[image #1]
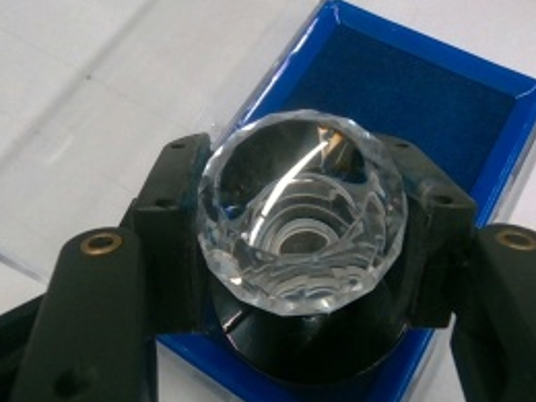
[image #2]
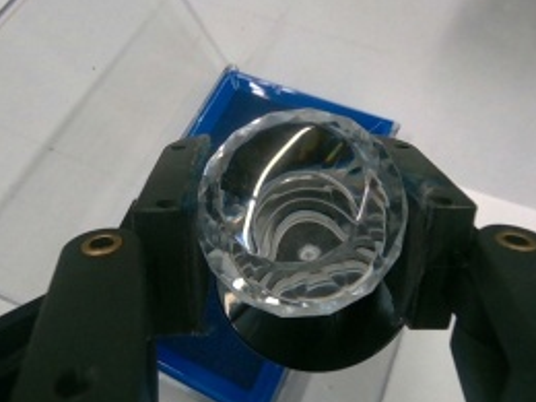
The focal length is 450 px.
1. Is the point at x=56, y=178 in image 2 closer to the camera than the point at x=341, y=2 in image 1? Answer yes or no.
No
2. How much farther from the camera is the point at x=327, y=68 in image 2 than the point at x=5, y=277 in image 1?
0.082 m
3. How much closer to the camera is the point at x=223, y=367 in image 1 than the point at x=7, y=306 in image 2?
0.072 m
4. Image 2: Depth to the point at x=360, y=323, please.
Roughly 0.100 m
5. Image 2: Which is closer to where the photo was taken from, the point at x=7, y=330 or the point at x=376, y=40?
The point at x=7, y=330
